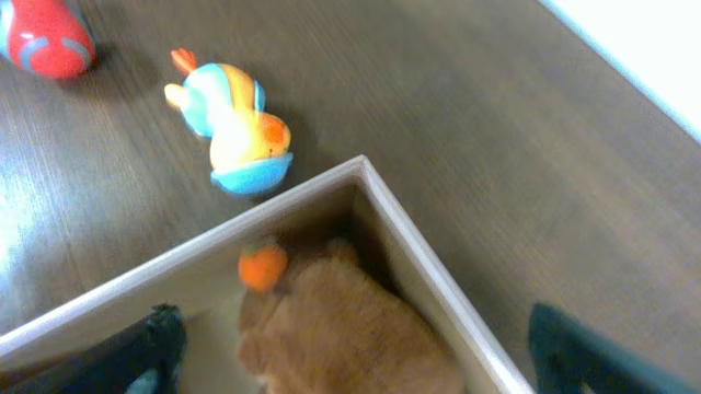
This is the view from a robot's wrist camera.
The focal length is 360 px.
> How far should you strafe to line up with the small orange fruit near 264,257? Answer in centimeters. A rough figure will do.
Maybe 4 cm to the left.
> I need to point straight at the brown plush toy. How much left/right, how much up/down? Answer in centimeters. A rough figure will do.
It needs 0 cm to the left and 5 cm down.
> I need the approach-axis distance from the fingertips to the small orange fruit near 264,257. Answer in centimeters. A rough figure will do.
Around 7 cm to go.
> Determine the axial distance between the fingertips and the brown plush toy. Answer in centimeters. A rough figure will do.
Estimated 4 cm.
